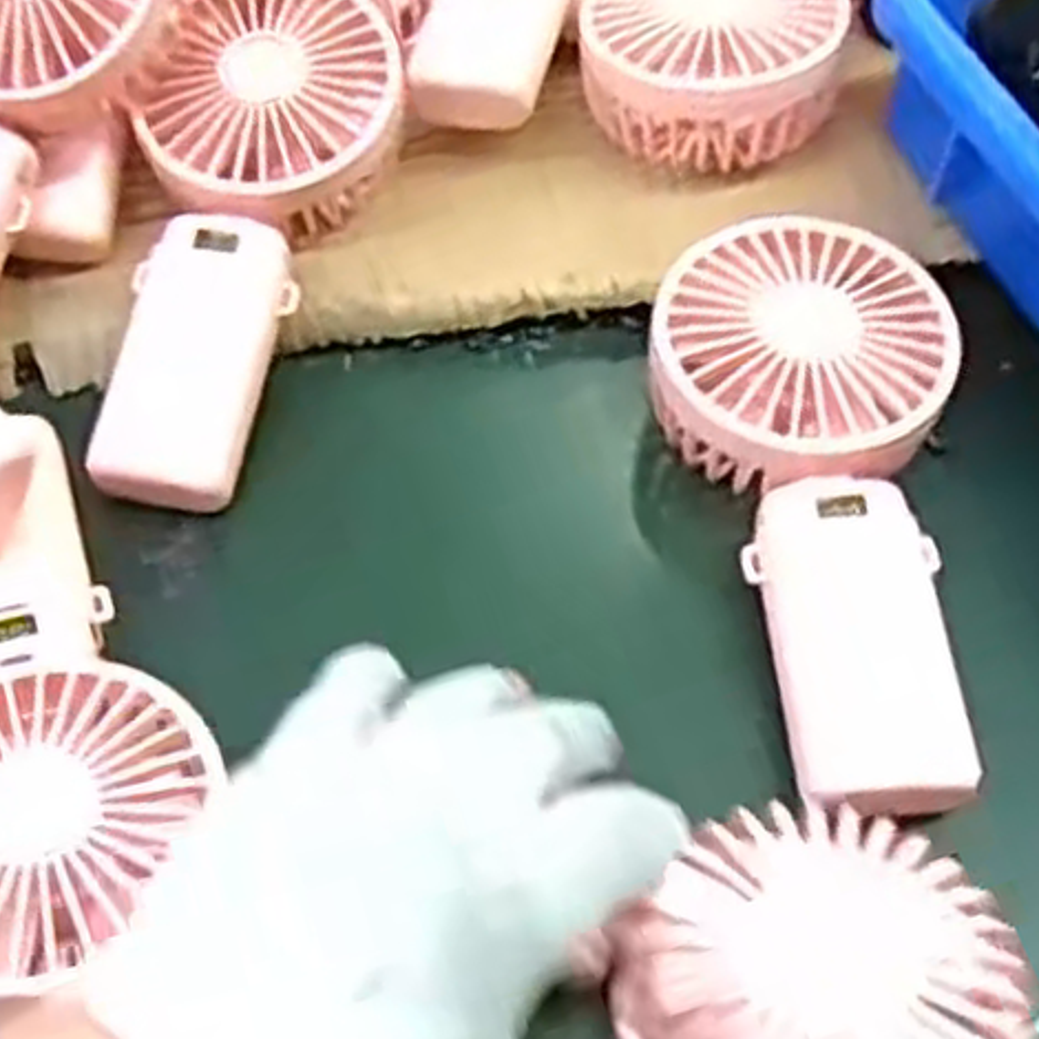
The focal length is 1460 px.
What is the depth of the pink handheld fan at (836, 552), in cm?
41.2
